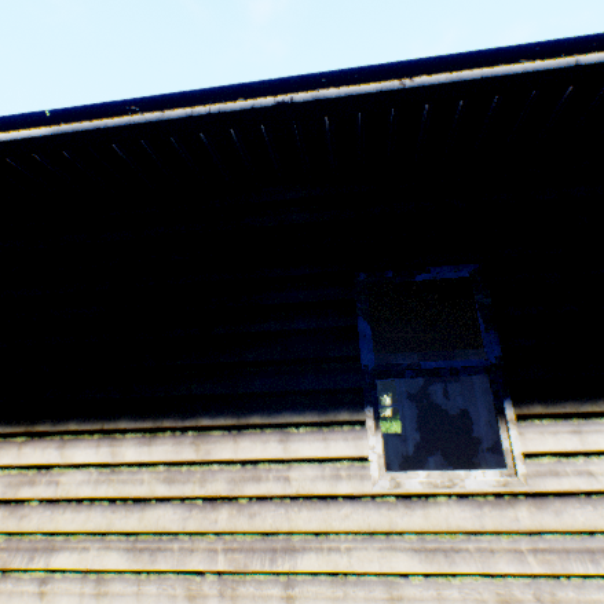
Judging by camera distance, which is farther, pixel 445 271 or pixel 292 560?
pixel 445 271

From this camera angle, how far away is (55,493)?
358 cm

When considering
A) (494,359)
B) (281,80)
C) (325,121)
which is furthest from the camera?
(494,359)

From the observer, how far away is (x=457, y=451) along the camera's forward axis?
1251 cm

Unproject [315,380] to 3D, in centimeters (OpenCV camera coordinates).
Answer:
(10, 59, 351)

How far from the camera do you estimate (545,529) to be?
3092 mm

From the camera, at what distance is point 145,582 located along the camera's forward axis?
334 cm

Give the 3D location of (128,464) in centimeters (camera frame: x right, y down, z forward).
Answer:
(-135, 123, 355)

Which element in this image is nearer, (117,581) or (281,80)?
(281,80)

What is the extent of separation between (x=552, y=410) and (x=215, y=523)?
99.6 inches

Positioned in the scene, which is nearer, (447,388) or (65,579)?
(65,579)

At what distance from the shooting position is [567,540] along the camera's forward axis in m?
3.06

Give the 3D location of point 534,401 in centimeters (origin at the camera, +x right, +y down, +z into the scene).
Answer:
(165, 68, 327)

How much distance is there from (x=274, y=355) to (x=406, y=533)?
4.96ft

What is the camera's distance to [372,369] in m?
3.47

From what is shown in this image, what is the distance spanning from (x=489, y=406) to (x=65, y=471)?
1155cm

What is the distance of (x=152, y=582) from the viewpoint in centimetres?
334

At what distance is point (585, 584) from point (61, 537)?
3600 millimetres

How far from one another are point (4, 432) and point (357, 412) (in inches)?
114

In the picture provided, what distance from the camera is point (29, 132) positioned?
2961 millimetres

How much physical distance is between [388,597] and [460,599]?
45 centimetres

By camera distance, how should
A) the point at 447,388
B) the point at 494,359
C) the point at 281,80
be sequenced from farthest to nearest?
1. the point at 447,388
2. the point at 494,359
3. the point at 281,80

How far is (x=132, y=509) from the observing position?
347 centimetres
